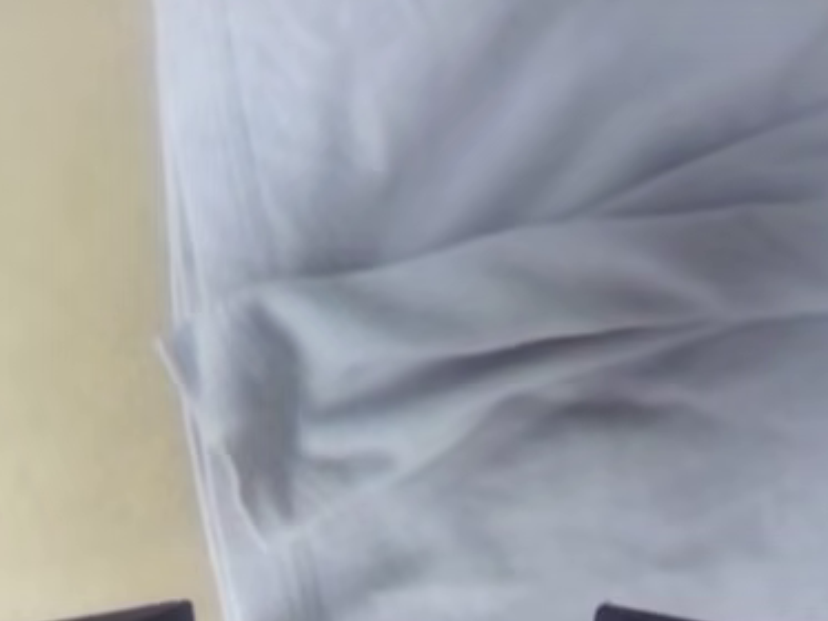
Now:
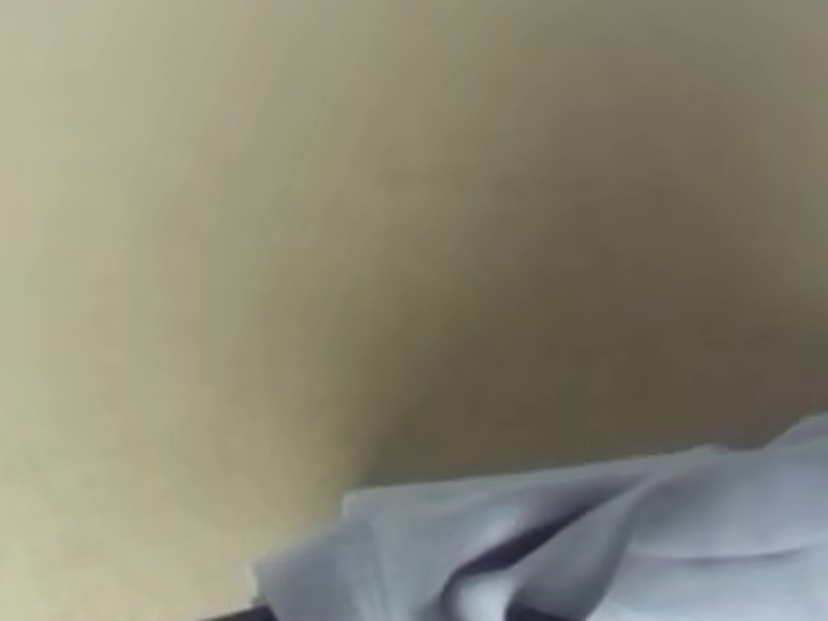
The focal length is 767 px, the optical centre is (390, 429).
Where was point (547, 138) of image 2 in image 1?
out of view
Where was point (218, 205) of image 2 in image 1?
out of view
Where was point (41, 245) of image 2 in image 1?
out of view
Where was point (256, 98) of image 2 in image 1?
out of view
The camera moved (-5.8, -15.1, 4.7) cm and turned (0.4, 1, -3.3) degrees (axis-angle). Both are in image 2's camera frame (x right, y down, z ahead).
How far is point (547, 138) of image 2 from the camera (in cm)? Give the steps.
In image 1: out of view, so can't triangulate
Estimated depth: about 19.5 cm
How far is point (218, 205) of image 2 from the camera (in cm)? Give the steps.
In image 1: out of view, so can't triangulate
Estimated depth: about 17.3 cm
